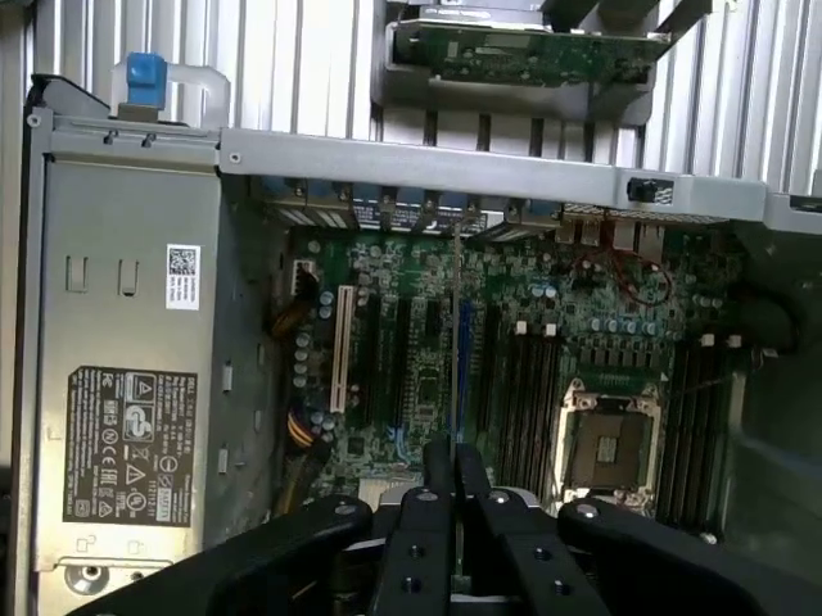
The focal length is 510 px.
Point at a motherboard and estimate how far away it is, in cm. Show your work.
Position in the image: (572, 324)
Edge pixels: (289, 349), (715, 372)
Size in the image = √((715 − 289)² + (372 − 349)²) = 427 px
Actual size ≈ 31.2 cm
Distance = focal length × actual size ÷ size in the image = 510 × 31.2 ÷ 427 = 37.3 cm
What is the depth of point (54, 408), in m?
0.199
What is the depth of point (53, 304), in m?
0.197
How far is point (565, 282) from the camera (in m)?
0.362
